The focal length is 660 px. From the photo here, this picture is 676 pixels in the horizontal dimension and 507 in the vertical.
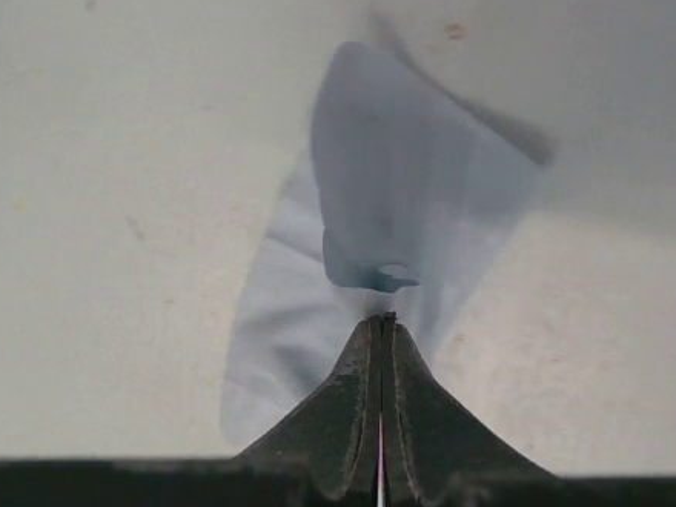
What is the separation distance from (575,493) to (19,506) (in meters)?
0.027

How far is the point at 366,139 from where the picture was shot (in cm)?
18.5

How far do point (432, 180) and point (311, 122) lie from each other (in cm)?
3.8

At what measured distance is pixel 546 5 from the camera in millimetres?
162

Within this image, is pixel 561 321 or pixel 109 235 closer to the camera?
pixel 561 321

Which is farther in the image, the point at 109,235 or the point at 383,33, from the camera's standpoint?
the point at 109,235

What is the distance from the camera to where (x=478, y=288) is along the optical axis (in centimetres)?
19.0

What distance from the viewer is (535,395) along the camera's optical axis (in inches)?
7.75

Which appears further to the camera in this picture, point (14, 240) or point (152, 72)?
point (14, 240)

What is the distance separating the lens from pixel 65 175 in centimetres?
21.7

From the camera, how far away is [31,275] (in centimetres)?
23.4

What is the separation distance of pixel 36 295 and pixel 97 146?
6.2 centimetres

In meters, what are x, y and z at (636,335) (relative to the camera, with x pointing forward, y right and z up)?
(0.182, 0.085, -0.023)

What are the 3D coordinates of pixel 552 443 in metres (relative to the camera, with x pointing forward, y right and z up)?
(0.200, 0.067, -0.059)

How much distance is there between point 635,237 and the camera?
0.173 meters

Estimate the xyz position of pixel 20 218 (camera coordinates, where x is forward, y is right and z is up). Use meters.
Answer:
(0.228, -0.105, 0.011)

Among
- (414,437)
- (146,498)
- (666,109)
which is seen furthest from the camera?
(666,109)

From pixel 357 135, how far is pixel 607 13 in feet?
0.235

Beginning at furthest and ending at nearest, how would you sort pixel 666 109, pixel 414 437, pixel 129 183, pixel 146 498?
pixel 129 183
pixel 666 109
pixel 414 437
pixel 146 498

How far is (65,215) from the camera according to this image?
0.222 metres

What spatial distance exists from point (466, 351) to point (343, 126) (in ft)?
0.249

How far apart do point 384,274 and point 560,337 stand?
0.179ft

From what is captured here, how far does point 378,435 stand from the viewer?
87 millimetres
